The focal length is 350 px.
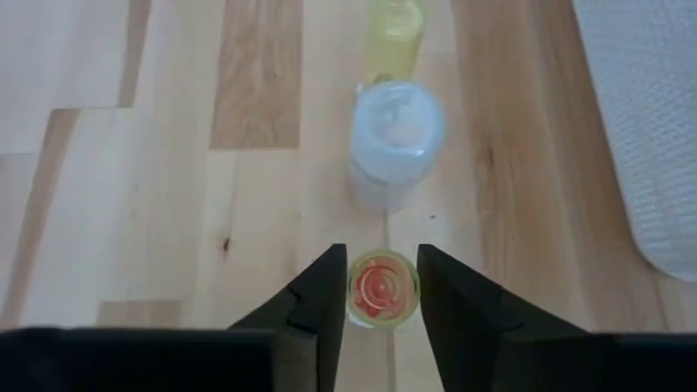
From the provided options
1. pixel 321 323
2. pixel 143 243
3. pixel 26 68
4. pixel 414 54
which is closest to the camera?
pixel 321 323

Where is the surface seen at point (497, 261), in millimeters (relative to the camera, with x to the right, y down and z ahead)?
(69, 30, 165)

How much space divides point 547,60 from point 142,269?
0.239 metres

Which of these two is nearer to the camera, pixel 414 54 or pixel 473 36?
pixel 414 54

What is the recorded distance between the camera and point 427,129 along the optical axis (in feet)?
0.387

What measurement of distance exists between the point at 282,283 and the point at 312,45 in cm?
13.3

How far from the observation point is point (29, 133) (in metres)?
0.185

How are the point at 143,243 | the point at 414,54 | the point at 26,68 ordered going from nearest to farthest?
the point at 414,54 < the point at 143,243 < the point at 26,68

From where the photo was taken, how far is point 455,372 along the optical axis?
0.076 m

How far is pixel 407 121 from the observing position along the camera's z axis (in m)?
0.119

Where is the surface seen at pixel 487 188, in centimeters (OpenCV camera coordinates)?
(6.9, -0.4, 17.5)

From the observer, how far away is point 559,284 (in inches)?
6.35

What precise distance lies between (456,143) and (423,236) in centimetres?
5.3

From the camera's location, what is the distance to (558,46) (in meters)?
0.201

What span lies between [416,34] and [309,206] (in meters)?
0.089

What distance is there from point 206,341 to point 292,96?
17.2cm

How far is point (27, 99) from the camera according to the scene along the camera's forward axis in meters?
0.191

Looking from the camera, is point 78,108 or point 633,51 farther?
point 78,108

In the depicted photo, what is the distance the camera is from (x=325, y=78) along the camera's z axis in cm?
19.5

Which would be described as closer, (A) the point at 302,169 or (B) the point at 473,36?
(A) the point at 302,169

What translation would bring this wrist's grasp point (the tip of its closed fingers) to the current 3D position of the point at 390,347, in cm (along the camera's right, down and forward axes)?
(0.8, 4.7, 4.5)

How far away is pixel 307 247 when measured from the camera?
16.7 cm

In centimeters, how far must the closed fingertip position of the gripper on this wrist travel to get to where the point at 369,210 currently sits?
6.4

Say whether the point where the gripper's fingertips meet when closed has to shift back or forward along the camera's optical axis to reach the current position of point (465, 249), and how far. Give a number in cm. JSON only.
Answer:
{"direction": "forward", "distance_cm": 5.7}

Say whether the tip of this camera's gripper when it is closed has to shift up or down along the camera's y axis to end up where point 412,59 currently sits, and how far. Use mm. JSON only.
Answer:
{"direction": "up", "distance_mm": 76}

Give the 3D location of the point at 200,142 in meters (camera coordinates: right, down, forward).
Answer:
(-0.077, -0.029, 0.184)

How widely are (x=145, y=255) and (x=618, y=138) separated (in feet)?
0.766
